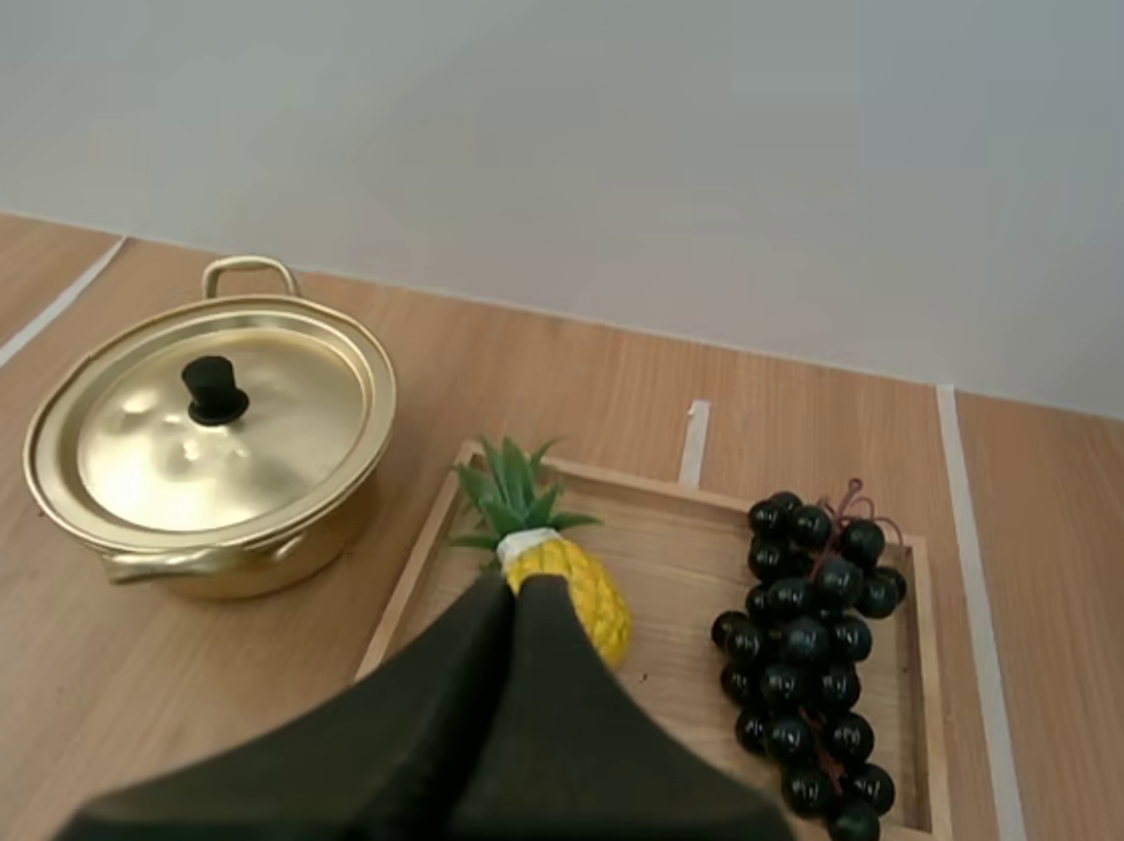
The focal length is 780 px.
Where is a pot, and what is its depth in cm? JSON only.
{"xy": [213, 441], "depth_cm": 36.2}
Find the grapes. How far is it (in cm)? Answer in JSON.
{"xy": [814, 663], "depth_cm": 33.0}
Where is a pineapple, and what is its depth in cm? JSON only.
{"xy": [547, 557], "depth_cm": 34.6}
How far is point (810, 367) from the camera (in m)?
0.54
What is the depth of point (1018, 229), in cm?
44.1
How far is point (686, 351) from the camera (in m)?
0.54
